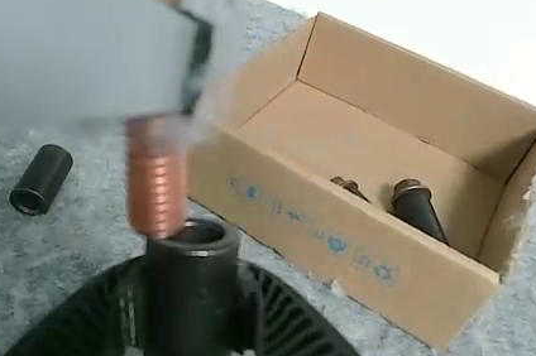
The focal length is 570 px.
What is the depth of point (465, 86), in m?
0.327
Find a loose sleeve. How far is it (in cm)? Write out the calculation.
Pixel: (39, 181)
Endpoints: (23, 212), (60, 146)
Size in pixels = sqrt((60 - 23)**2 + (212 - 146)**2) = 76 px
Actual size ~ 3.7 cm
Distance = focal length * actual size / size in pixels = 570 * 3.7 / 76 = 27.8 cm
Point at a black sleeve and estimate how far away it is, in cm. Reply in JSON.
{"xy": [187, 330], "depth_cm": 11.0}
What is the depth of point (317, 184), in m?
0.233
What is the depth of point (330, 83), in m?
0.372
